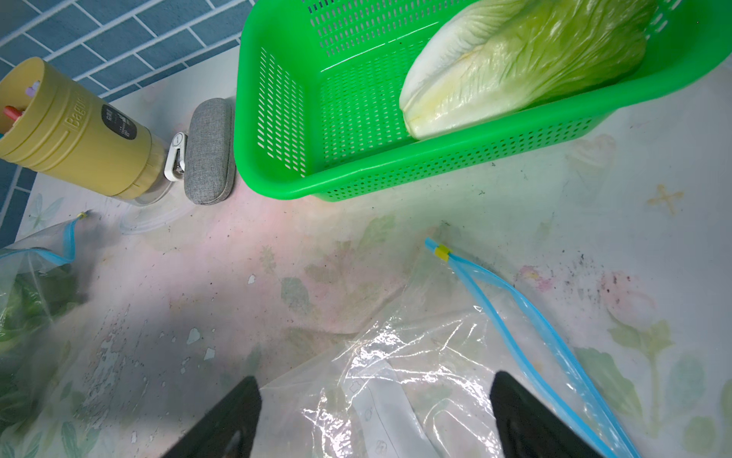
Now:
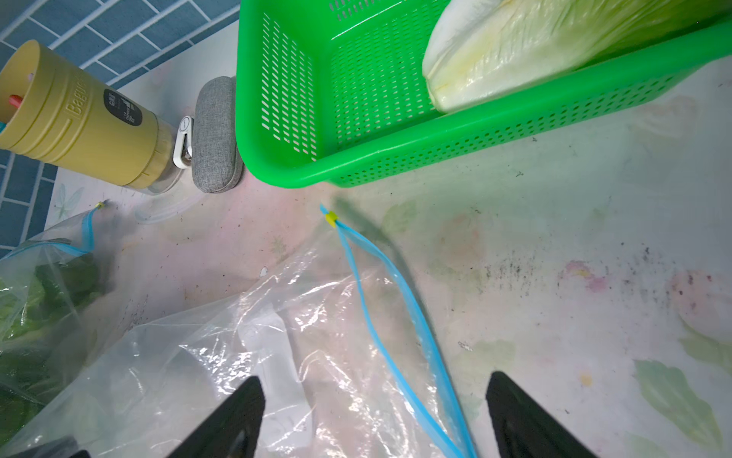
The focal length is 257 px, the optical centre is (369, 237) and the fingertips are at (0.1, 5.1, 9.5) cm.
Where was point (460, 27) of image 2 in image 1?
[430, 72]
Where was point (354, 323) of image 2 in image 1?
[338, 325]
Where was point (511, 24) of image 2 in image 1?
[468, 73]
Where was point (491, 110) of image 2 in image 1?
[456, 138]
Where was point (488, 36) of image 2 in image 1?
[451, 81]
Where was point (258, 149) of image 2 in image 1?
[253, 164]
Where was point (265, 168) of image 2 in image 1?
[259, 181]
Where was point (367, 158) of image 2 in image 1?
[351, 175]
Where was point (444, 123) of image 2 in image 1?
[418, 147]
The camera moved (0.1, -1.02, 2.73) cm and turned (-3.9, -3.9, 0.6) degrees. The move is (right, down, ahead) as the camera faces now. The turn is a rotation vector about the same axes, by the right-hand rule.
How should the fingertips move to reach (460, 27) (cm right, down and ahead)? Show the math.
Match in image 1: (430, 72)
Lens distortion: small
With the camera's turn undone = (430, 72) rotated by (3.9, 3.9, -0.6) degrees = (450, 42)
Shift in y = 42 - 27 = 15 px
Pixels from centre = 42 - 237 = -195 px
Depth = (focal length · move down - pixels from centre · move ahead) / shift = (257 · (-1.02) - (-195) · 2.73) / 15 = (-262.14 - (-532.35)) / 15 = 270.21 / 15 = 18.0 cm
Right of the camera ≈ 6.4 cm
Down from the camera ≈ -13.7 cm
From the fingertips = (right, down, depth) - fingertips = (6.4, -13.7, 18.0) - (0.1, 5.1, 9.5) = (6.3, -18.8, 8.5) cm
Would closing now pinch that exact spot? no
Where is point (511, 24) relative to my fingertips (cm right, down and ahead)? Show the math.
Match in image 1: (468, 73)
Lens distortion: small
With the camera's turn undone = (468, 73) rotated by (3.9, 3.9, -0.6) degrees = (492, 40)
Shift in x = 492 - 511 = -19 px
Pixels from centre = 492 - 369 = 123 px
Depth = (focal length · move right - pixels from centre · move ahead) / shift = (257 · 0.1 - 123 · 2.73) / (-19) = (25.7 - 335.79) / (-19) = -310.09 / (-19) = 16.3 cm
Right of the camera ≈ 9.0 cm
Down from the camera ≈ -12.6 cm
From the fingertips = (right, down, depth) - fingertips = (9.0, -12.6, 16.3) - (0.1, 5.1, 9.5) = (8.9, -17.7, 6.8) cm
Would closing now pinch that exact spot? no
